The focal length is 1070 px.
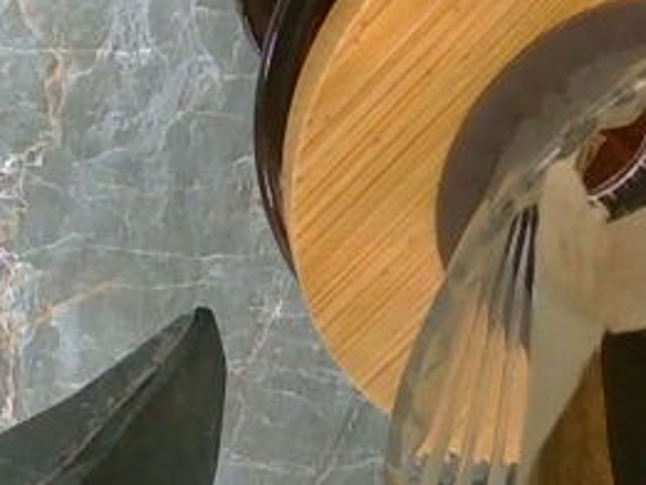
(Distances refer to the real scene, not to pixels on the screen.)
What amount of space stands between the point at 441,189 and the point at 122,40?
105 millimetres

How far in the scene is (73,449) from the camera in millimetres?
96

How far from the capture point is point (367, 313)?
0.506ft

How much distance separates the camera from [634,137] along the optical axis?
0.537 ft

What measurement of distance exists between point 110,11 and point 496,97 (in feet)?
0.36

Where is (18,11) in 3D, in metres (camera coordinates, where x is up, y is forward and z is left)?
(0.047, 0.220, 0.060)

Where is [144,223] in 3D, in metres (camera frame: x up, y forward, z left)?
(0.004, 0.250, 0.040)

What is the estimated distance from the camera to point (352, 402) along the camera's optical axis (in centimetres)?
28.8

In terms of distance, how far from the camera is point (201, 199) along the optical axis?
0.25 m

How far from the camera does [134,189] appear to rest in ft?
0.80

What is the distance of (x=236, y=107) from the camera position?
0.781ft

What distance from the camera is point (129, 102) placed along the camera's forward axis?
234 millimetres

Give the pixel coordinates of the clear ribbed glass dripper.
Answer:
(469, 360)
